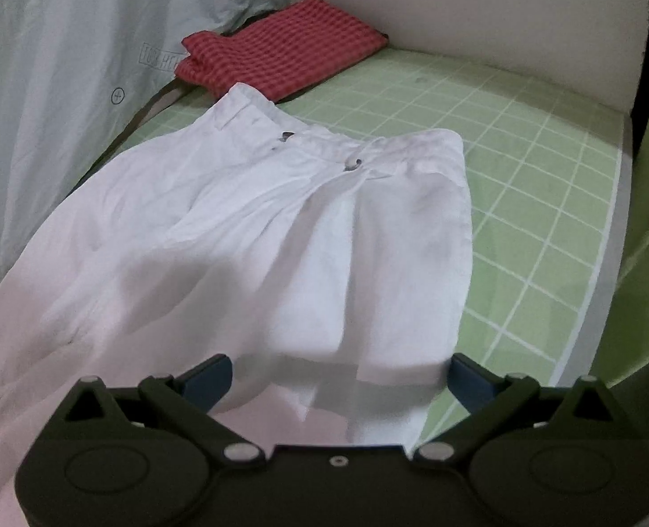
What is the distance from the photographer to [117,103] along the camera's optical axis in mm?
408

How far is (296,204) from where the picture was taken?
0.225 metres

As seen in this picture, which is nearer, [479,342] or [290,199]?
[479,342]

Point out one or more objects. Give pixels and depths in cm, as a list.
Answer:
- red checked cloth [286,45]: 40.4 cm

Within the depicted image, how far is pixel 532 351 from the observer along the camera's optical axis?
5.86 inches

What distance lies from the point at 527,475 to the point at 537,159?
0.270m

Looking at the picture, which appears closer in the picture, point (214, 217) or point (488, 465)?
point (488, 465)

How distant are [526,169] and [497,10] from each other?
0.263m

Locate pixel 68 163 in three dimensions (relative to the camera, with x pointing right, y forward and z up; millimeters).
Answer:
(-397, 383, 157)

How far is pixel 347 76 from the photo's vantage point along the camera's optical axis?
15.54 inches

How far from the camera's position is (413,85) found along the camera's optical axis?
1.127 feet

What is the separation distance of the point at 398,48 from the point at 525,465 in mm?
556

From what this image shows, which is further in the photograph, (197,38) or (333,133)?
(197,38)

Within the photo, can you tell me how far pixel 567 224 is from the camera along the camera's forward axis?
18.7 cm

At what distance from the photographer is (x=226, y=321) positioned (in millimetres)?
178

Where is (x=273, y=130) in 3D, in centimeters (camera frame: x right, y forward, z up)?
(-5.1, 30.8, 13.2)

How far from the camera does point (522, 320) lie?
0.161m

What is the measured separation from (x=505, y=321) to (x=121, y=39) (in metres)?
0.590
